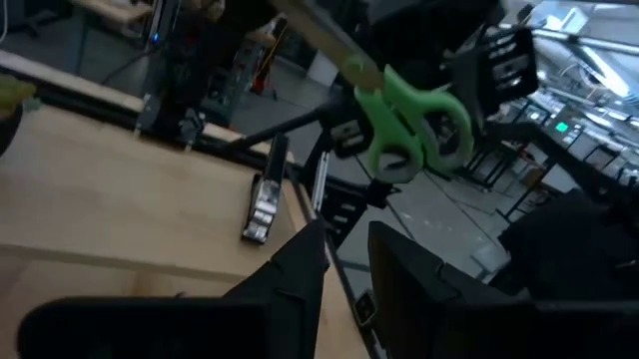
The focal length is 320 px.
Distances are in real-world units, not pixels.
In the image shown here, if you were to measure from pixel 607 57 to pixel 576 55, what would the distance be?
329mm

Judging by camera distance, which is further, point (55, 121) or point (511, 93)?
point (55, 121)

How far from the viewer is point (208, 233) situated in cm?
33.0

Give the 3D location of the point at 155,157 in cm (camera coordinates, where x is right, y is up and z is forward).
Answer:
(-20.5, 3.2, 39.7)

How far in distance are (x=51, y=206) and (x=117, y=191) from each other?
5.7cm

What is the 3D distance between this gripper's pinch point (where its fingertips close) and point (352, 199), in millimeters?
834

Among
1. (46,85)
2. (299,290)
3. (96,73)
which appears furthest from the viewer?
(96,73)

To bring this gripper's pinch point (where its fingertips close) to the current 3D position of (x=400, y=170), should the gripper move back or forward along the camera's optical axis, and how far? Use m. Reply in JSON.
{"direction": "forward", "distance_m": 0.130}

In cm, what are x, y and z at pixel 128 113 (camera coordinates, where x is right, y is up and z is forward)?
(-43.4, 15.7, 71.9)

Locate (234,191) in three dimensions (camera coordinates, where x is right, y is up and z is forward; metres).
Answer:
(-0.114, -0.012, 0.419)

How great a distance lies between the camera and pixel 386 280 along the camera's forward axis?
8.5 cm

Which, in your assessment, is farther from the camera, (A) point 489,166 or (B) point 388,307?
(A) point 489,166

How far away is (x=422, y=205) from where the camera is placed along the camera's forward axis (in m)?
3.344

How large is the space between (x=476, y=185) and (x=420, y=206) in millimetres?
1893

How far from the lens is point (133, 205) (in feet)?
1.021

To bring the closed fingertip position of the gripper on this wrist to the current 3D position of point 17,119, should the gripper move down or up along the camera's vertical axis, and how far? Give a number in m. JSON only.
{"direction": "up", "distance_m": 0.069}

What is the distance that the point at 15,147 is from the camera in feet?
0.990

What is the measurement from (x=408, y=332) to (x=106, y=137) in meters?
0.427

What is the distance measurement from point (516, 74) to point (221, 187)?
33.8 cm

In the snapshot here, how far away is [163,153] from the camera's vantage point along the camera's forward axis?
1.352 feet

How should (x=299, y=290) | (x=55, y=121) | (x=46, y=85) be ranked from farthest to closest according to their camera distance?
1. (x=46, y=85)
2. (x=55, y=121)
3. (x=299, y=290)

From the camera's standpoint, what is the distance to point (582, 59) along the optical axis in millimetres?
4281

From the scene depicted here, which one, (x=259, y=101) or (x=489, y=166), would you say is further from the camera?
(x=489, y=166)

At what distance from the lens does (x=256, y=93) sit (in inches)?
164.48

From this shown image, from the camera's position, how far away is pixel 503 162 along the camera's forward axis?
4396mm

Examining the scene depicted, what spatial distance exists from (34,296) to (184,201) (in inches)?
7.17

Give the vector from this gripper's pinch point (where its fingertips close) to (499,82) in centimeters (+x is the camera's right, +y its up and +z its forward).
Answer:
(13.8, 10.3, 15.8)
